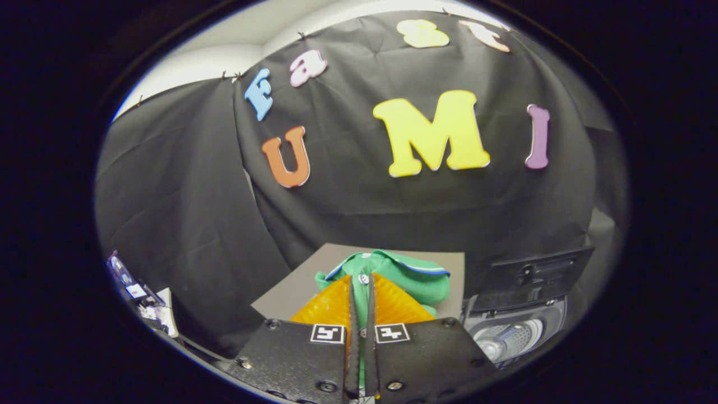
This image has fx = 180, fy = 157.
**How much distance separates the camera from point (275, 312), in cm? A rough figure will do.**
about 26 centimetres

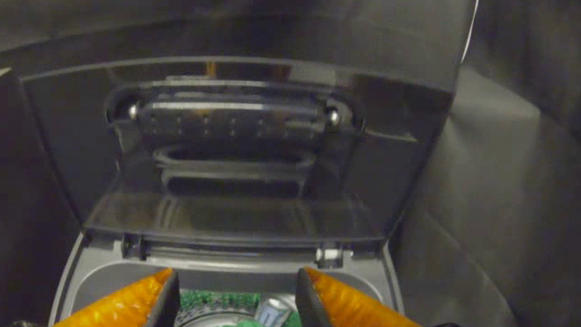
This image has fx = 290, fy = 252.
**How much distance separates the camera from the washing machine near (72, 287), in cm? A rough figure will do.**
about 22 centimetres

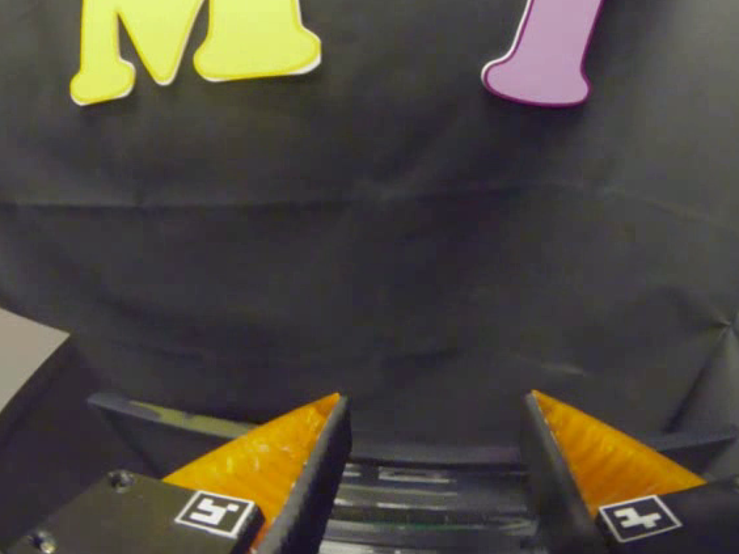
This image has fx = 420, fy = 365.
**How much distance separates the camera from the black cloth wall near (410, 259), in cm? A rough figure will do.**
about 58 centimetres

